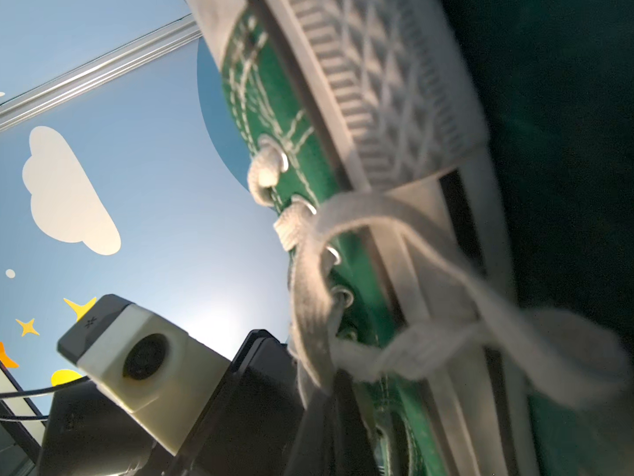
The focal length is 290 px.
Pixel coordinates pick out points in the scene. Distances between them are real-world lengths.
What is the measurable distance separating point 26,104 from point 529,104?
0.952m

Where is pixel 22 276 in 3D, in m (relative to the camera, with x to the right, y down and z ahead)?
(-0.733, 0.089, 0.769)

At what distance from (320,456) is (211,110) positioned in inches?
29.11

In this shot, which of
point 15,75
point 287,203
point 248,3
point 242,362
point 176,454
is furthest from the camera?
point 15,75

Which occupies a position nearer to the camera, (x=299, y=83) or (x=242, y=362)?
(x=299, y=83)

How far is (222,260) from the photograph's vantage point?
0.776 meters

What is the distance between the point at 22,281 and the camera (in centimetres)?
77.3

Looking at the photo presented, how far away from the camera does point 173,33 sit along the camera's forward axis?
62.3 centimetres

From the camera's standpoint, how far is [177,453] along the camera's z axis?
0.145m

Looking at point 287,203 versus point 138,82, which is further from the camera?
point 138,82

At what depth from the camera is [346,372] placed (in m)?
0.088

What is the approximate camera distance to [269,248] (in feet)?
2.530

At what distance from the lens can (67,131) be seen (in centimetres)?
68.9

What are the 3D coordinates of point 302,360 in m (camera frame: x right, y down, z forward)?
(-0.003, 0.030, 0.080)

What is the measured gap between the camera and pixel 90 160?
27.84 inches

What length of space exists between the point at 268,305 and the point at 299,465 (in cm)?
76.6

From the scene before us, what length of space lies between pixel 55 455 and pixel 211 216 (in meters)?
0.609

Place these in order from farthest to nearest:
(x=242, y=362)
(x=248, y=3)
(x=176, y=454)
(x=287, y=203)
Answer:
(x=242, y=362), (x=176, y=454), (x=287, y=203), (x=248, y=3)

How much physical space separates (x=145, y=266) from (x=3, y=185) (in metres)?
0.352

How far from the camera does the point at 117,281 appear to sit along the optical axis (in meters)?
0.781

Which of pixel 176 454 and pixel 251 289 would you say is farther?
pixel 251 289

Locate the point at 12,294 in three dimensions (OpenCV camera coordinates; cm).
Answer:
(-76.5, 13.2, 78.1)

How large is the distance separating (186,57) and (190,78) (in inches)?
1.63
